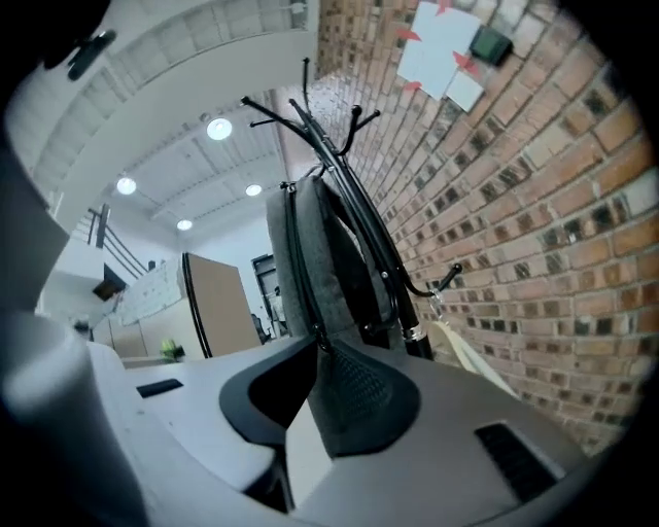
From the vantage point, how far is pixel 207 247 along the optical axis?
4491 millimetres

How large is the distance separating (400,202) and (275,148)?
4.747m

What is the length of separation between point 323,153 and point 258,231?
207.39 inches

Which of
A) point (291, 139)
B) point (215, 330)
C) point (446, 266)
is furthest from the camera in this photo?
point (291, 139)

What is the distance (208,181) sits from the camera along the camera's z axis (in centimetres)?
364.3

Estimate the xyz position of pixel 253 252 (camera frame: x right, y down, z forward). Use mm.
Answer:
(-2416, -305, 4805)

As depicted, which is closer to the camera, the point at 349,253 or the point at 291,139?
the point at 349,253

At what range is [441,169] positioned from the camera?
39.7 cm

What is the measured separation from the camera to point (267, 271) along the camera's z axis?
4823 mm

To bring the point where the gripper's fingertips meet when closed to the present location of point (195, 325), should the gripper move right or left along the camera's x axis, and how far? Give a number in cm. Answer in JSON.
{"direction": "left", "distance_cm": 100.8}

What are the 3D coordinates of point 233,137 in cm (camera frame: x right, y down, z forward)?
(-235.5, -311.9, 290.0)

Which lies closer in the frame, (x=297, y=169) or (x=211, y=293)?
(x=211, y=293)

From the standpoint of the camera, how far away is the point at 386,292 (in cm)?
25.5

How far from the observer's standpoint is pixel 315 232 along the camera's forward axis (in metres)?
0.185

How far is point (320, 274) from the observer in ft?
0.564

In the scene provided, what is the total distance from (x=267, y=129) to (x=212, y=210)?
3442 mm

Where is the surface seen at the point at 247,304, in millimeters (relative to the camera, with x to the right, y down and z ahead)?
(-967, 511, 1726)

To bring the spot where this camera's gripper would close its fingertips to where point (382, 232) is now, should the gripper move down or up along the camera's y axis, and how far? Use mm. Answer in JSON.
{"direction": "up", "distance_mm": 110}

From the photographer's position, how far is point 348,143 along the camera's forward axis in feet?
0.850

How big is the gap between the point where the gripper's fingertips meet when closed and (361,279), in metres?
0.141

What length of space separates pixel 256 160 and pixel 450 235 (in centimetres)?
518.5

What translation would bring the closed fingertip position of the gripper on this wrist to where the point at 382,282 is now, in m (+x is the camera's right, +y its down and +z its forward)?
(0.103, -0.017, 0.154)

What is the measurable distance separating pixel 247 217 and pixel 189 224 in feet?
7.090

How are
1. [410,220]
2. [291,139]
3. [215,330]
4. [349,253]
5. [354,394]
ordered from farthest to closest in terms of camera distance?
[291,139] > [215,330] > [410,220] > [349,253] > [354,394]

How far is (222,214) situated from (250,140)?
2761mm

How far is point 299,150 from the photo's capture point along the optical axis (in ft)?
6.585

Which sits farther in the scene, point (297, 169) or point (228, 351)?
point (297, 169)
